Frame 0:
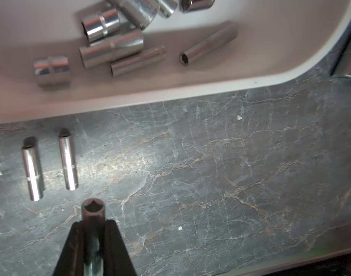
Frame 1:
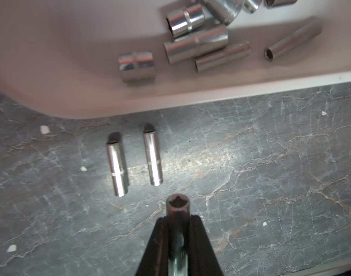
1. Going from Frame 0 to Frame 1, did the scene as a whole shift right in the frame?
yes
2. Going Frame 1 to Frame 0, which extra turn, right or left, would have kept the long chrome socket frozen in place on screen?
left
